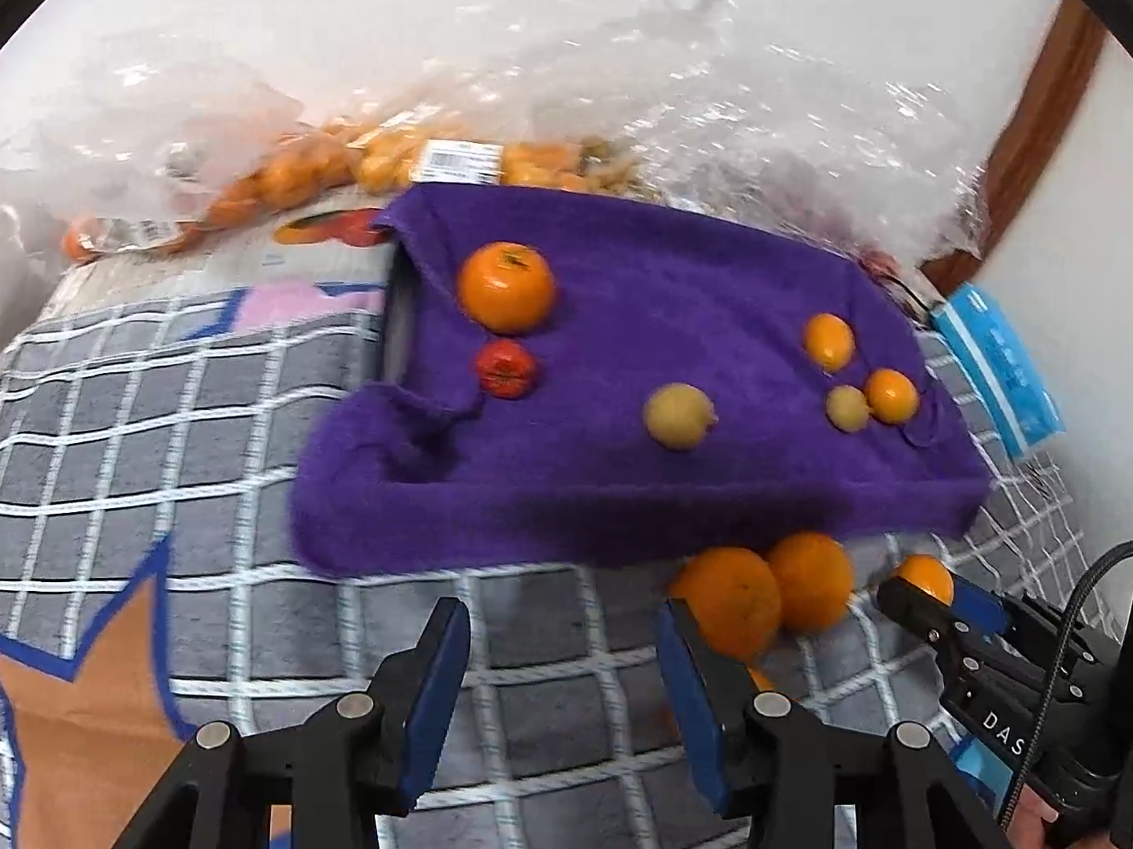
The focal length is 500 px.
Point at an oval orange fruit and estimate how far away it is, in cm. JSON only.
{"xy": [506, 288], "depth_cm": 19.9}
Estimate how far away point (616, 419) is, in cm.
21.1
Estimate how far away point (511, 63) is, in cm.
23.9
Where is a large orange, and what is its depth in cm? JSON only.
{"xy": [729, 588], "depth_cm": 15.2}
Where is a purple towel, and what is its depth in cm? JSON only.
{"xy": [371, 502], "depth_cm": 13.6}
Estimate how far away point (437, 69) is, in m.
0.23
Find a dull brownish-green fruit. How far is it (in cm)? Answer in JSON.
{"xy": [680, 415], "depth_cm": 19.4}
